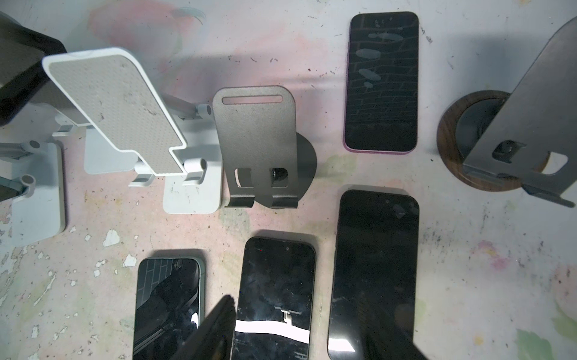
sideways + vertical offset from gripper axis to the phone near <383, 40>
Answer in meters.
It's 0.100 meters to the right and 0.122 meters up.

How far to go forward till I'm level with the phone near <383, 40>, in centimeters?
Something like 19.9 centimeters.

